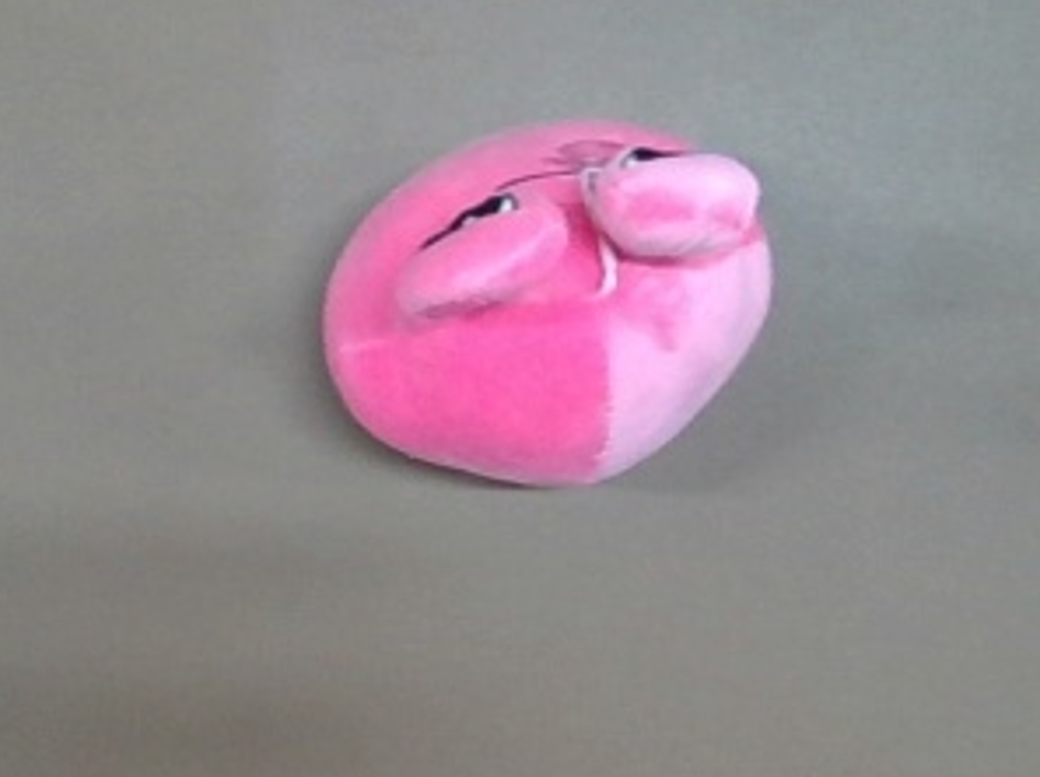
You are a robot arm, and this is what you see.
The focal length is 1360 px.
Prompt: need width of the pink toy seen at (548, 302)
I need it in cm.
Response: ~18.6 centimetres

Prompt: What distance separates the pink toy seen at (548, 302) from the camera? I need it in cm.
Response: ~50.9 centimetres

